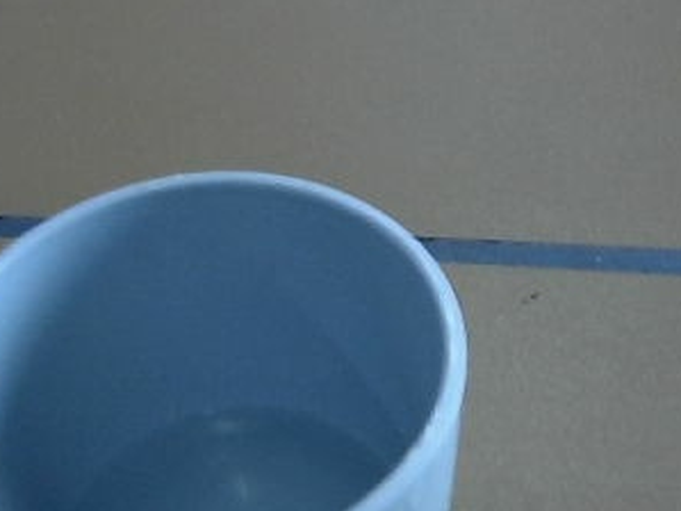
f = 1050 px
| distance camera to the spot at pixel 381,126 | 14.2 in |
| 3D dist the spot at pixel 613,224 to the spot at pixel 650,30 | 4.1 in |
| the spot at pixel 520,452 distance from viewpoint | 10.3 in |
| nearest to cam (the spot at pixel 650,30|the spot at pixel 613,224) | the spot at pixel 613,224 |
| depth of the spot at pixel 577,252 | 12.2 in |
